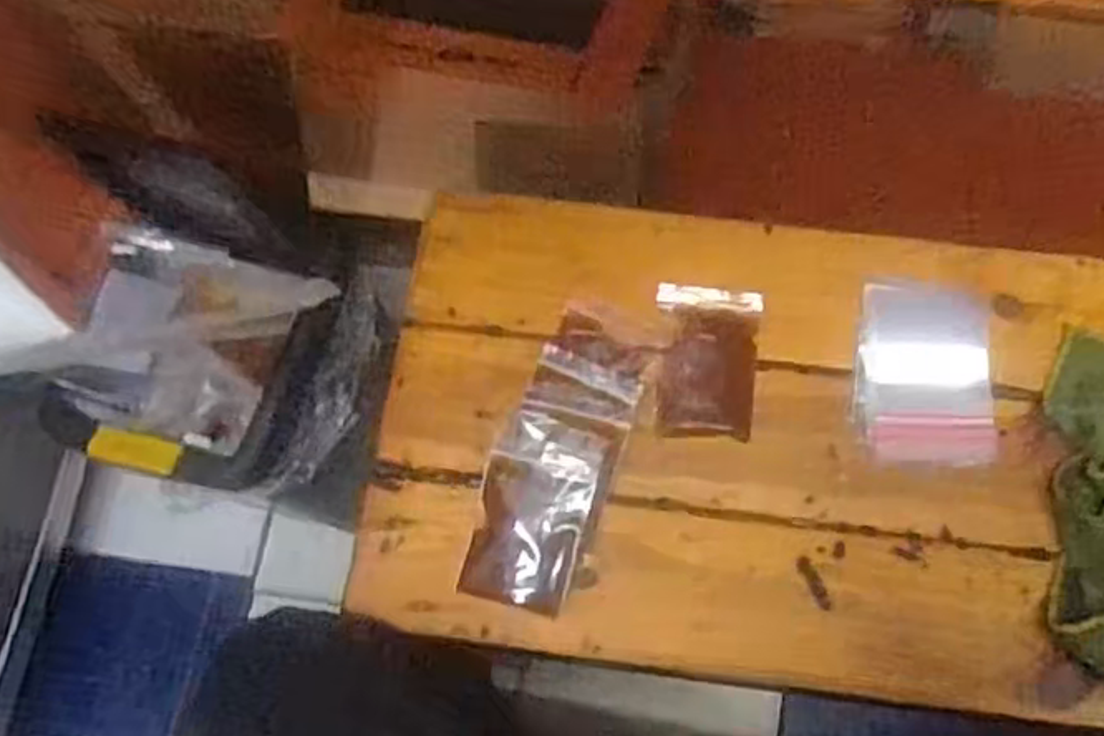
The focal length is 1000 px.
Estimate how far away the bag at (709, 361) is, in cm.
62.1
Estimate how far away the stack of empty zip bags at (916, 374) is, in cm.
61.5
